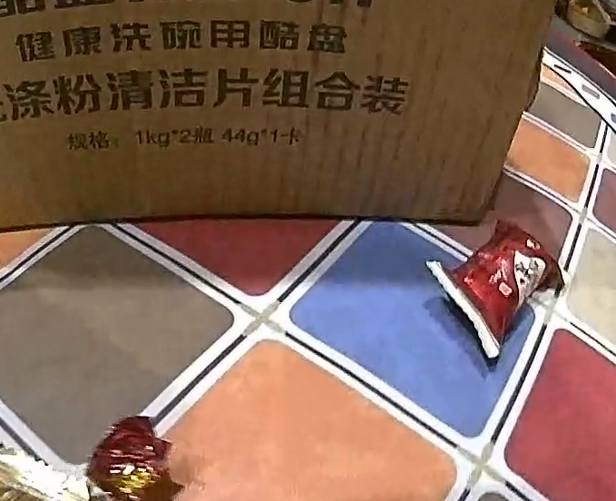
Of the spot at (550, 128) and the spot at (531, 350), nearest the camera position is the spot at (531, 350).
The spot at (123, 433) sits 4.8 inches from the camera.
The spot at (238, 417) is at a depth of 5.5 inches.
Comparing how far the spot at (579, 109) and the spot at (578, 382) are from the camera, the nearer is the spot at (578, 382).
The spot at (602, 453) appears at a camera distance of 5.9 inches.
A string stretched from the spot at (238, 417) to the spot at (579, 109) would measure 12.7 inches.
